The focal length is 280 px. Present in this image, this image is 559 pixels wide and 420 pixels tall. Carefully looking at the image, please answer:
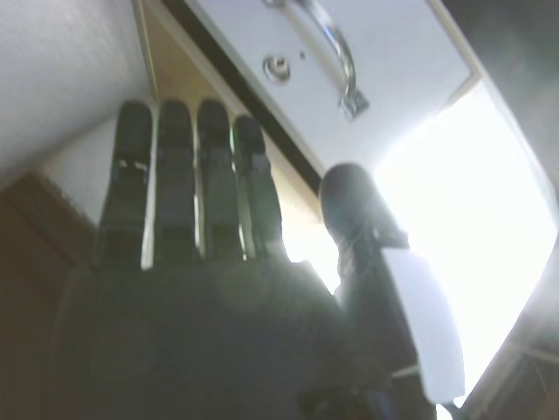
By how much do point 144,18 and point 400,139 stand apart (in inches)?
10.80

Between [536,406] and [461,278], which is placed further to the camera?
[536,406]

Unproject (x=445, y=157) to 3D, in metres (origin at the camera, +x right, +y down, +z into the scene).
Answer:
(0.329, -0.135, 0.546)

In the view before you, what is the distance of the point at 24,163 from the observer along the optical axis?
0.33 meters

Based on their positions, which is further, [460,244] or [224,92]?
[460,244]

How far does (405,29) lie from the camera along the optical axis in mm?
308

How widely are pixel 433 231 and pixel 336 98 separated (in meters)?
0.39

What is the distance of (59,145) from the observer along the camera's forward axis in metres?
0.35

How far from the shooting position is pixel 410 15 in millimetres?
312

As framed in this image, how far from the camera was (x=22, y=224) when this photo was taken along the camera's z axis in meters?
0.50

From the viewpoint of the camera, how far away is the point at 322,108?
0.25 m

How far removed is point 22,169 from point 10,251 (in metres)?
0.27

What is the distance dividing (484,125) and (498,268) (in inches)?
12.06

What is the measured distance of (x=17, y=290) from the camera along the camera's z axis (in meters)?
0.49

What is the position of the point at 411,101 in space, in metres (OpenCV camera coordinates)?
(0.143, -0.136, 0.299)

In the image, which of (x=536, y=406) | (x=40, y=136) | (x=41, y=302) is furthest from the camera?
(x=536, y=406)

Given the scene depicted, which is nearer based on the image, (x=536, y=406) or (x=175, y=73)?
(x=175, y=73)

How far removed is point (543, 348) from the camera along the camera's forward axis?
4.806 ft

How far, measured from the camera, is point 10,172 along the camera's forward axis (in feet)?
1.07

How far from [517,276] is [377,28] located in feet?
1.85

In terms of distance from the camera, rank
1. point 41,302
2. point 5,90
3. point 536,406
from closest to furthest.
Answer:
point 5,90
point 41,302
point 536,406

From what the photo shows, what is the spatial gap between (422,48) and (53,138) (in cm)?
45.6

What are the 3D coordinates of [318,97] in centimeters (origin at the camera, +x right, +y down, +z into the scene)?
(3.4, -11.6, 25.1)
